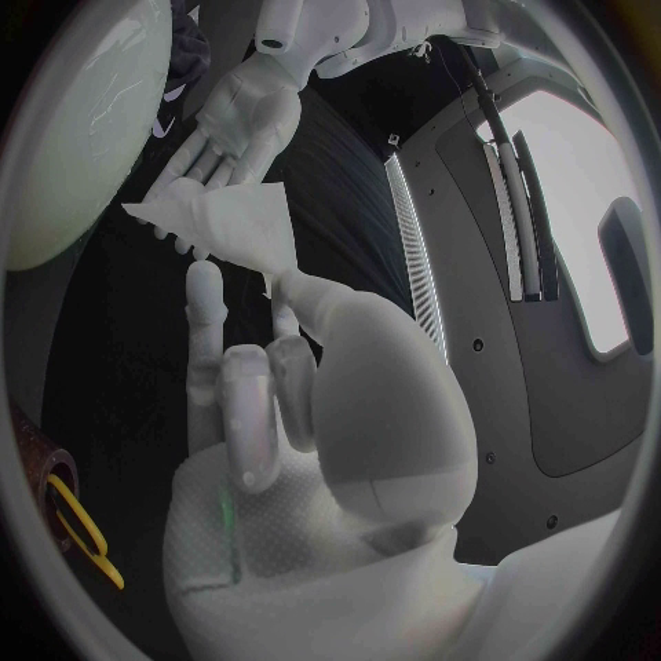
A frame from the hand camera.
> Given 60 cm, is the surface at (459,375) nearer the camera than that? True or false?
False.
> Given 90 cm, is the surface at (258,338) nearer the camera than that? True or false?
True.
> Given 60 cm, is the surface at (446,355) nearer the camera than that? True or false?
False.
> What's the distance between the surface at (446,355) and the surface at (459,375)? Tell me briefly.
The 3D distance between the surface at (446,355) and the surface at (459,375) comes to 15.2 cm.
